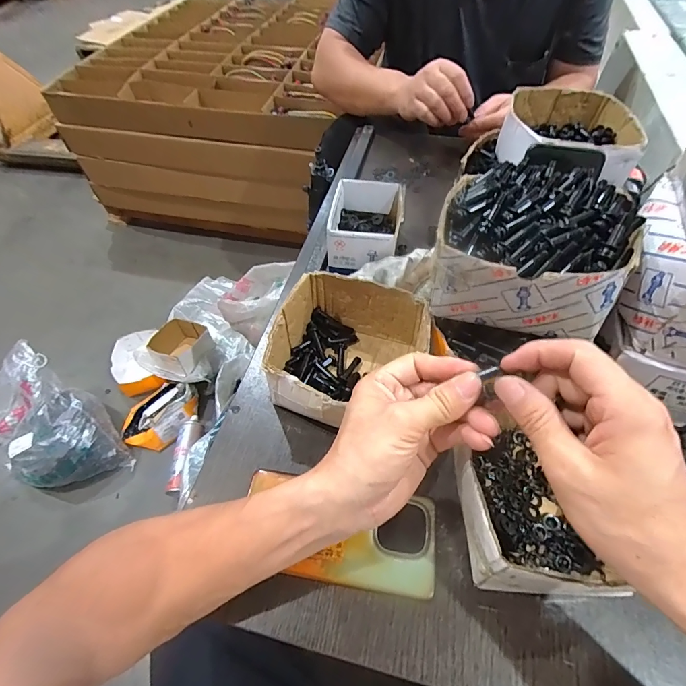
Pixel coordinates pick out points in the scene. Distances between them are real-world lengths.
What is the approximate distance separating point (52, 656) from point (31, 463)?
0.866 meters

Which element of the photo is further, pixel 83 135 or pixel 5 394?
pixel 83 135

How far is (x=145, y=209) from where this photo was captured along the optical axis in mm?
1474

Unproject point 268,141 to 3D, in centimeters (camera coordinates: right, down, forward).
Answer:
(-23.0, -62.5, 119.7)

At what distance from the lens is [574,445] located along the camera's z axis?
20.4 centimetres

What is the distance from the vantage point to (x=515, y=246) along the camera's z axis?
0.989 feet

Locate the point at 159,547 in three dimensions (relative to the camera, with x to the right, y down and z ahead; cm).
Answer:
(-12.3, 13.7, 26.0)

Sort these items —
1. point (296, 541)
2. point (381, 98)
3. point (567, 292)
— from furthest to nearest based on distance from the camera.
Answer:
1. point (381, 98)
2. point (567, 292)
3. point (296, 541)

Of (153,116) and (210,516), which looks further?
(153,116)

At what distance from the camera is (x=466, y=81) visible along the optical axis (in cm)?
59.9

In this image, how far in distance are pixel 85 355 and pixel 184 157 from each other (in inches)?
28.06

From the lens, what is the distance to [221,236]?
154.6 cm

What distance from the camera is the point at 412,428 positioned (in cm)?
24.2

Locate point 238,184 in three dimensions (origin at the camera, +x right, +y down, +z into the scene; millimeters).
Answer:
(-364, -550, 1345)

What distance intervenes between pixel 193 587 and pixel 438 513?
0.201 m

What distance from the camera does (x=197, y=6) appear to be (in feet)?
5.492

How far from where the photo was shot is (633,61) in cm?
79.0

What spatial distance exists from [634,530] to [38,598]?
1.151 feet

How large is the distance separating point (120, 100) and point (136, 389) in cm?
86.9

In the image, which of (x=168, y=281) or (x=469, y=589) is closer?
(x=469, y=589)

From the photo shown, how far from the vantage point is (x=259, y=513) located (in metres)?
0.255

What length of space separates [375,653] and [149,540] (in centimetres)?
18.0

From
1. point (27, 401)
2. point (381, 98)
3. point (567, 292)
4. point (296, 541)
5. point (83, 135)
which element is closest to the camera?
point (296, 541)
